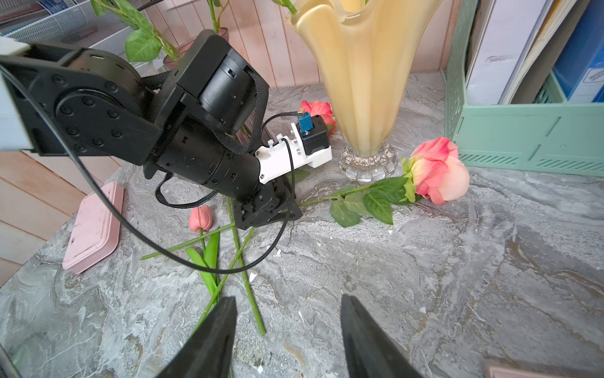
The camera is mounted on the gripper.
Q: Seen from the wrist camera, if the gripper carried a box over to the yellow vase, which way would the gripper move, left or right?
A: right
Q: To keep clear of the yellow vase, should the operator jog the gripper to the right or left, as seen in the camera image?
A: left
